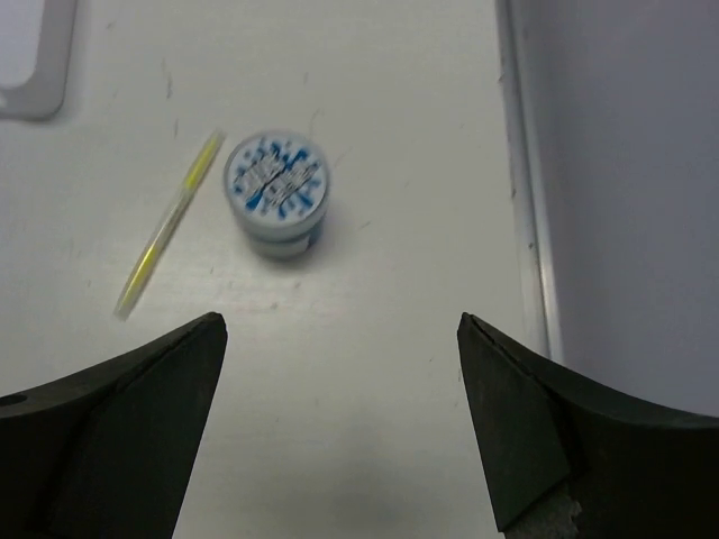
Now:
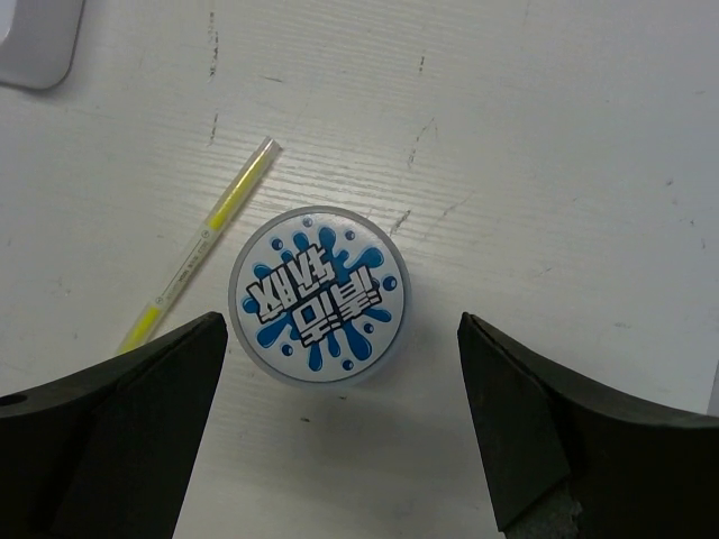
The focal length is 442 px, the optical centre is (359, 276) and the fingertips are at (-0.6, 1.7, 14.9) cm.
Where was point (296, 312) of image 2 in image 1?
[265, 190]
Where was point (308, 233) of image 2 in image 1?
[265, 145]
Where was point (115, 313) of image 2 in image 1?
[119, 259]
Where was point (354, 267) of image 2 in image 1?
[294, 160]
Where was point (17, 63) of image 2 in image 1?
[31, 96]
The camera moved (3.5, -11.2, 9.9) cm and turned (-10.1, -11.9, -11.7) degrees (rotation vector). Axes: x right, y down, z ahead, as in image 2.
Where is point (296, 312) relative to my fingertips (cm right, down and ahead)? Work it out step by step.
In image 1: (265, 190)
Lens distortion: small
With the camera's turn undone = (265, 190) rotated by (10.1, 11.9, 11.7) degrees = (383, 99)
Shift in y = 99 − 312 = -213 px
Pixels from centre = 99 − 276 = -177 px
Depth = (focal length × move down − pixels from centre × move ahead) / shift = (442 × (-11.2) − (-177) × 9.9) / (-213) = (-4950.4 − (-1752.3)) / (-213) = -3198.1 / (-213) = 15.0 cm
Right of the camera = (x − centre x) × depth / focal length = (296 − 359) × 15.0 / 442 = -2.1 cm
Down from the camera = (y − centre y) × depth / focal length = (312 − 276) × 15.0 / 442 = 1.2 cm
From the fingertips = (right, down, depth) − fingertips = (-2.1, 1.2, 15.0) − (-0.6, 1.7, 14.9) = (-1.5, -0.5, 0.1) cm
Would closing now pinch that exact spot? yes
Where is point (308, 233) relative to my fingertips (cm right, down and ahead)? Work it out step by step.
In image 1: (265, 145)
Lens distortion: small
With the camera's turn undone = (265, 145) rotated by (10.1, 11.9, 11.7) degrees = (393, 50)
Shift in y = 50 − 233 = -183 px
Pixels from centre = 50 − 276 = -226 px
Depth = (focal length × move down − pixels from centre × move ahead) / shift = (442 × (-11.2) − (-226) × 9.9) / (-183) = (-4950.4 − (-2237.4)) / (-183) = -2713 / (-183) = 14.8 cm
Right of the camera = (x − centre x) × depth / focal length = (308 − 359) × 14.8 / 442 = -1.7 cm
Down from the camera = (y − centre y) × depth / focal length = (233 − 276) × 14.8 / 442 = -1.4 cm
From the fingertips = (right, down, depth) − fingertips = (-1.7, -1.4, 14.8) − (-0.6, 1.7, 14.9) = (-1.1, -3.1, -0.1) cm
Would closing now pinch that exact spot? no
